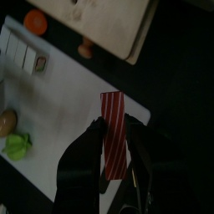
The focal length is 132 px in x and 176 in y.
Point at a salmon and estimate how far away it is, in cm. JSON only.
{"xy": [114, 155], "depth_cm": 13.3}
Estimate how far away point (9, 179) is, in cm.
36.5
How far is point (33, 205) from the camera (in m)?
0.346
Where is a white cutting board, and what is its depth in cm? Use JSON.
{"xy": [59, 92], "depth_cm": 27.2}
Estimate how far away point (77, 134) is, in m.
0.272
